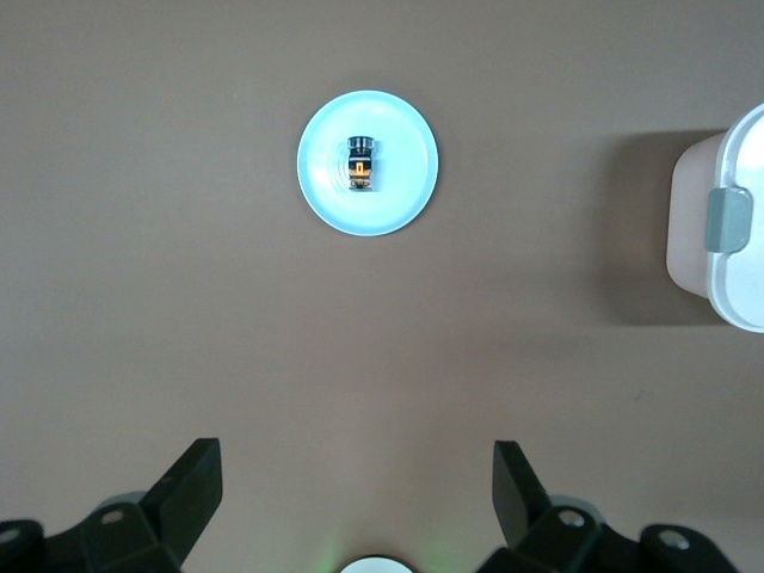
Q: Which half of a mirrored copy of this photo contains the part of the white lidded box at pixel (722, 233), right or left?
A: left
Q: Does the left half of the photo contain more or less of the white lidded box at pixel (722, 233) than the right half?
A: less
